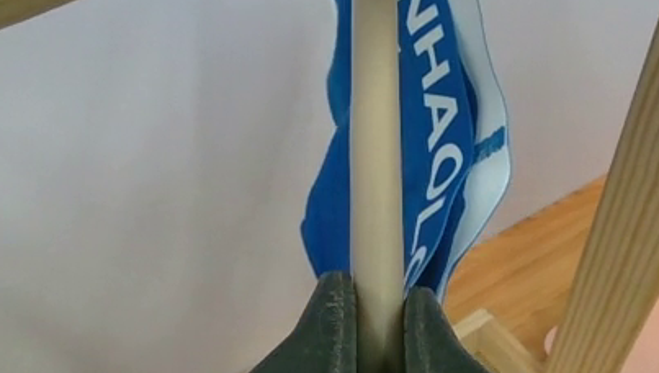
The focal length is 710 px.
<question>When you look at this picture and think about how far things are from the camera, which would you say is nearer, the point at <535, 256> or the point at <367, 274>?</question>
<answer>The point at <367, 274></answer>
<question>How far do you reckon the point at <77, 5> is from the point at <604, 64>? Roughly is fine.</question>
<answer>19 inches</answer>
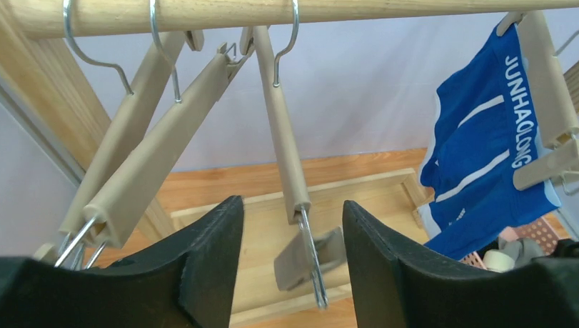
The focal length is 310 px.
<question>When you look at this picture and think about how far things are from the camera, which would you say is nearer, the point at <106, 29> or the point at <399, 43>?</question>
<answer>The point at <106, 29></answer>
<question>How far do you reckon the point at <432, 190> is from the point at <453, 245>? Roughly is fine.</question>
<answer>16 inches</answer>
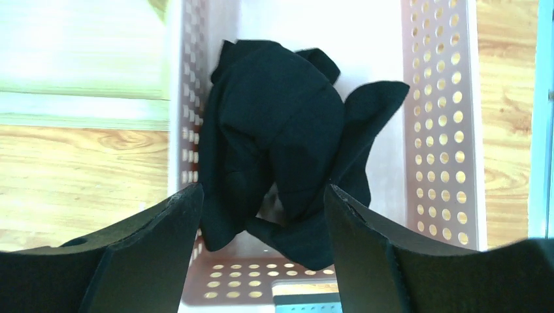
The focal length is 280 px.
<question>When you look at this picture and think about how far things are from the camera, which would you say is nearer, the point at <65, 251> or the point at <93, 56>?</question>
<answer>The point at <65, 251></answer>
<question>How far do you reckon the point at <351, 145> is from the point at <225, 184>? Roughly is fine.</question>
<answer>4 inches</answer>
